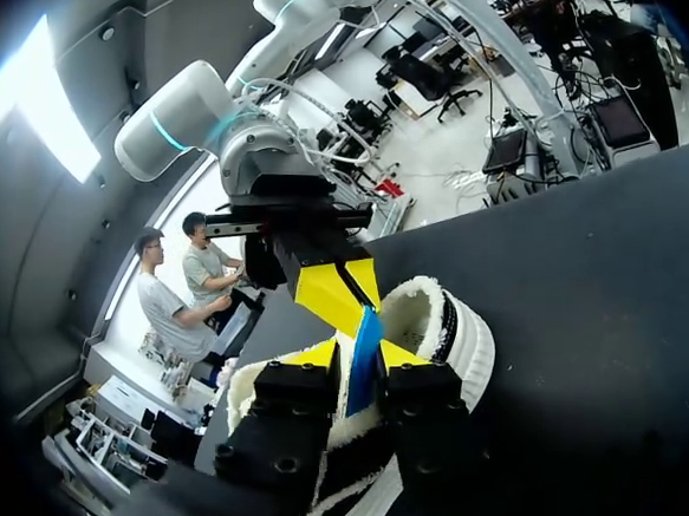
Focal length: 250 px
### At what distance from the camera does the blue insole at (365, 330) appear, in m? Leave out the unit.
0.104

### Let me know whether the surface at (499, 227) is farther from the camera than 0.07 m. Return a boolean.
True

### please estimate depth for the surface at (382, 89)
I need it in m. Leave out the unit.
5.006

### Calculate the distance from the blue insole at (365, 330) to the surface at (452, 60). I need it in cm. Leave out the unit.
431.6

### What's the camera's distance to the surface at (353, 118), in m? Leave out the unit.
4.571

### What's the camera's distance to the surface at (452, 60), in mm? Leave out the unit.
2680

